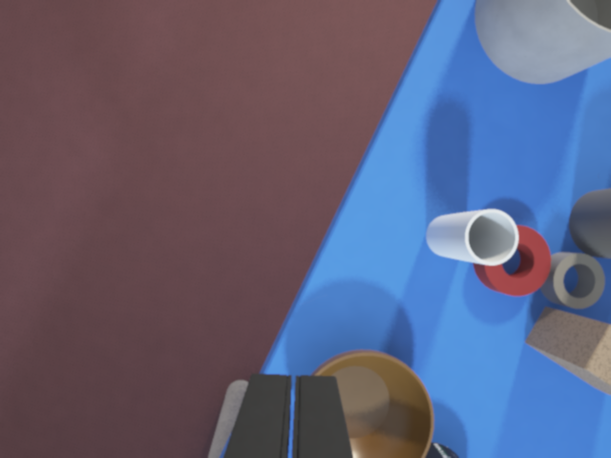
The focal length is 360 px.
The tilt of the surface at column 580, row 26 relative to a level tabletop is 89 deg.
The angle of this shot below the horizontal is 85 deg.
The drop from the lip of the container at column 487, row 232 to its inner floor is 0.067 meters.
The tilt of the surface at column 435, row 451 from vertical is 0 deg.
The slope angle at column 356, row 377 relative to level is 0 deg.
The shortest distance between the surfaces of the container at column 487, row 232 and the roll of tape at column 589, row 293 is 0.080 meters.
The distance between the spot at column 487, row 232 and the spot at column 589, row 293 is 0.127 meters.
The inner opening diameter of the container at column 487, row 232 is 0.038 meters.
